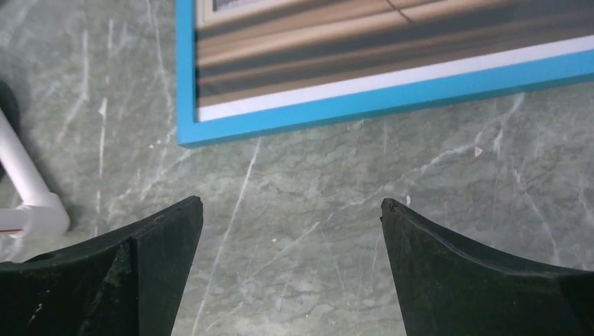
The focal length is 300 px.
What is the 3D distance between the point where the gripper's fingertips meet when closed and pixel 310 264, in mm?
150

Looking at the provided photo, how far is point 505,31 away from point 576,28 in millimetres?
53

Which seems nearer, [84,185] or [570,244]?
[570,244]

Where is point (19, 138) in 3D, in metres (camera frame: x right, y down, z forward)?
(-0.370, -0.036, 0.393)

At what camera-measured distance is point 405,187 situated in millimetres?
273

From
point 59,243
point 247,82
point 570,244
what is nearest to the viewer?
point 570,244

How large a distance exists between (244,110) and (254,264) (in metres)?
0.153

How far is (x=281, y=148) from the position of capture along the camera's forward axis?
30.7cm

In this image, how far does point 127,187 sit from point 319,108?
0.763ft

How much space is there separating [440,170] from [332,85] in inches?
5.01

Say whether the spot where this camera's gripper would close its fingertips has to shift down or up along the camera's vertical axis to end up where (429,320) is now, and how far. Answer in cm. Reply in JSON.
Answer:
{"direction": "down", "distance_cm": 2.8}

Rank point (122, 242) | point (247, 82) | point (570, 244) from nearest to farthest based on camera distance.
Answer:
point (122, 242) < point (570, 244) < point (247, 82)

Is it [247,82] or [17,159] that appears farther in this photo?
[17,159]

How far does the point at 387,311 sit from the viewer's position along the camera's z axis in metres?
0.258

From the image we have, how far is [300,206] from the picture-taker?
29.2cm

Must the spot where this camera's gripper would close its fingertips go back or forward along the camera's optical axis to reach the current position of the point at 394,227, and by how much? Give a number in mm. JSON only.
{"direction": "back", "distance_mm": 23}

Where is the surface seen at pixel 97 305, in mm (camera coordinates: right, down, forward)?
(-51, 34, 74)

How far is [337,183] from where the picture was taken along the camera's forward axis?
288 mm

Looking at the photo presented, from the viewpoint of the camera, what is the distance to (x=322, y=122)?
29.2 centimetres

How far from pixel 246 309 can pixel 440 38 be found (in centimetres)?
31.4

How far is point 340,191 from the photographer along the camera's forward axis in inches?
11.26

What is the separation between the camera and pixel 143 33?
37.7 cm

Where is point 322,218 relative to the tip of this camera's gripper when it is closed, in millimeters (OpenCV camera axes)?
(25, 30, 136)

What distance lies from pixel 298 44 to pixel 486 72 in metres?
0.178

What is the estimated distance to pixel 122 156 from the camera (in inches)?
13.79

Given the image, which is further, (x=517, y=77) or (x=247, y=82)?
(x=247, y=82)

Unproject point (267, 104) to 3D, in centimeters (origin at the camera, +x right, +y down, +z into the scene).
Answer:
(-3.6, -6.3, 30.7)
